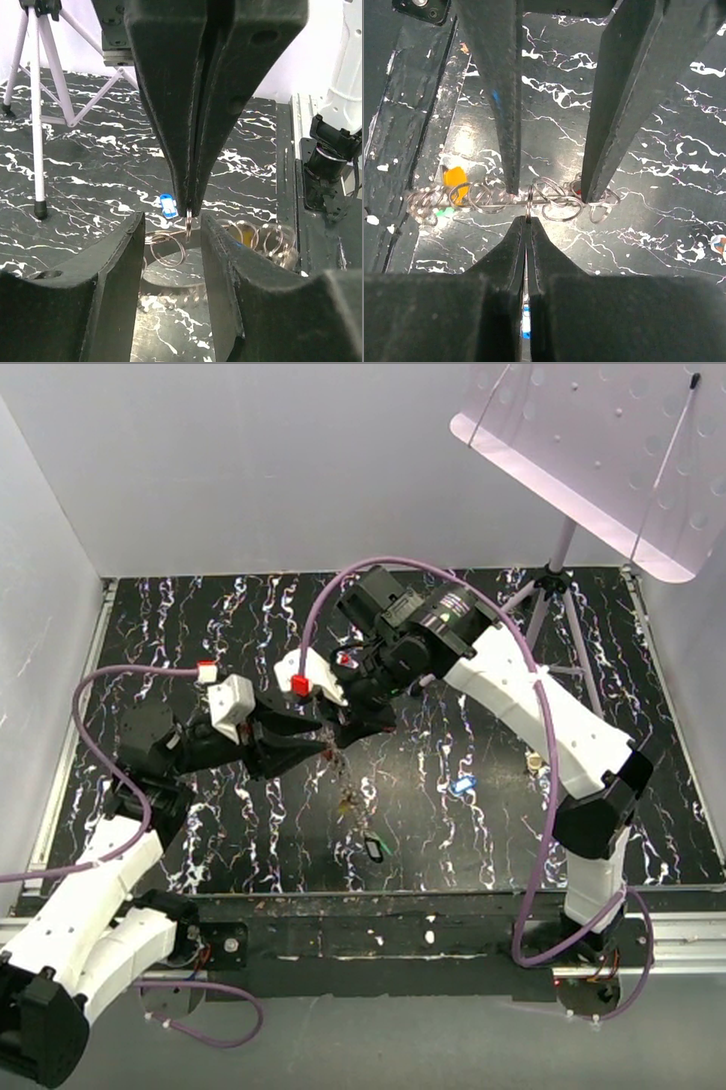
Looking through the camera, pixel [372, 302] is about 3.0 centimeters away.
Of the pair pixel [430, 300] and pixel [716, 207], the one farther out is pixel [716, 207].
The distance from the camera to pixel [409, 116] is 39.3 centimeters.
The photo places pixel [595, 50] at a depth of 39.1 centimeters.
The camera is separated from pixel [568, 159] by 40.5 centimeters.
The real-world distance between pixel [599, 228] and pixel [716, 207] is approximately 16.5 centimeters.
